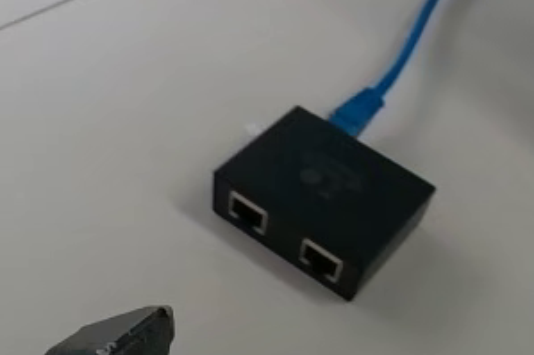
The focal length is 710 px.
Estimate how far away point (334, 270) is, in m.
0.201
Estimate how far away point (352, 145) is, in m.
0.220
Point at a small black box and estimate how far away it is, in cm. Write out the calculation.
Location: (306, 189)
Opposite edges: (244, 147), (397, 247)
Apparent span = sqrt((397 - 244)**2 + (247 - 147)**2) = 183 px
Physical span ~ 5.5 cm
Depth = focal length * physical span / apparent span = 710 * 5.5 / 183 = 21.3 cm
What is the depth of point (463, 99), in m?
0.263
